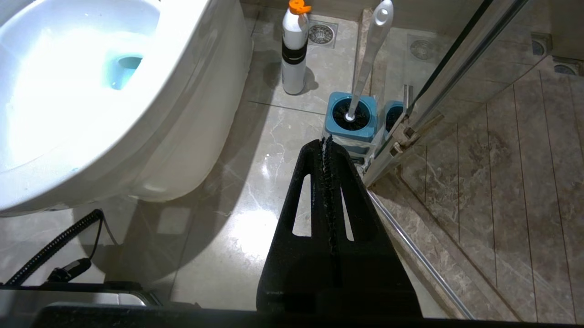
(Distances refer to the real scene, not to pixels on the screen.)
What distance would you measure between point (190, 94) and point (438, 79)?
1.120ft

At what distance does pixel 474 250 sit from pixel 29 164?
0.794 meters

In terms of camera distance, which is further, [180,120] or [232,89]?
[232,89]

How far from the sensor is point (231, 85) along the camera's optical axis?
70.9 cm

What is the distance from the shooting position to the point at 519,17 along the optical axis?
23.2 cm

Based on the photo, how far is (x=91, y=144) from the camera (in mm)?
325

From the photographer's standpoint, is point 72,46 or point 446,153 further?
point 446,153

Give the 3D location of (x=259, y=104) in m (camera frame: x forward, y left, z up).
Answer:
(0.810, 0.086, 0.160)

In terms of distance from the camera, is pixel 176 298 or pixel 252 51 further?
pixel 252 51

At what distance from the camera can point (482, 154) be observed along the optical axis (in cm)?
74.4

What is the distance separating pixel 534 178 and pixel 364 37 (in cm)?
57.6

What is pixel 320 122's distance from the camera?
794 mm

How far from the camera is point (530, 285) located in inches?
25.01

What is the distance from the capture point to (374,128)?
1.941ft

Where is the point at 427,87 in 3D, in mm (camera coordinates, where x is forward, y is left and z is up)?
(366, -170, 94)

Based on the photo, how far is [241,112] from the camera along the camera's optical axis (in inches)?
31.42

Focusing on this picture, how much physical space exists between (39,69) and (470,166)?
91.7 cm

